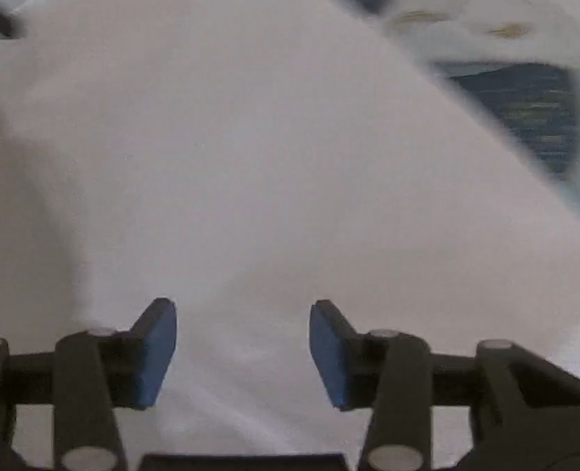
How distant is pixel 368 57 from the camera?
301 mm

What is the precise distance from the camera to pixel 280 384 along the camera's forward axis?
0.24 meters

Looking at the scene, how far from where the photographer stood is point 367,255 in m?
0.27

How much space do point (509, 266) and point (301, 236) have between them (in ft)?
0.36

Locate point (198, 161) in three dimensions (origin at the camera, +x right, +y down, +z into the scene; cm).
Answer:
(-5.1, -4.2, 28.6)

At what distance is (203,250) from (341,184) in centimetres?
8.2

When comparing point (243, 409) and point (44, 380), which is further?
point (243, 409)

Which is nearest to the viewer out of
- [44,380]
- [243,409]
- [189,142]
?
[44,380]

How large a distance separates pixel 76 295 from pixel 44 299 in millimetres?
19

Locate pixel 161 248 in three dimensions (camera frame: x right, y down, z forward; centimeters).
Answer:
(-6.7, 0.7, 26.7)

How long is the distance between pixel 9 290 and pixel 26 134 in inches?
4.15

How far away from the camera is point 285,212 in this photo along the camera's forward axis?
0.28 meters

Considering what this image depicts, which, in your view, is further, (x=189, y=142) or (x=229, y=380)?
(x=189, y=142)

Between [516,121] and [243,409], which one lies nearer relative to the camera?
[243,409]

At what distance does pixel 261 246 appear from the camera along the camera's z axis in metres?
0.27

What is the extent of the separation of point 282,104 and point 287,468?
0.845ft

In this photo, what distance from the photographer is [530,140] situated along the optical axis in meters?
0.30

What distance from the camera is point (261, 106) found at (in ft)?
0.97

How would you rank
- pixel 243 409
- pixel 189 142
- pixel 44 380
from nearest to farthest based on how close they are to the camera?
1. pixel 44 380
2. pixel 243 409
3. pixel 189 142

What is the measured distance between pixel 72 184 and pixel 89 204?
19 mm

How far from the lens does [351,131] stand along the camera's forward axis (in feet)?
0.94

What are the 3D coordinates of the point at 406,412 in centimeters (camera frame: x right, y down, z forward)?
(1.7, 2.6, 7.2)

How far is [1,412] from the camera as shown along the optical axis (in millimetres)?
70
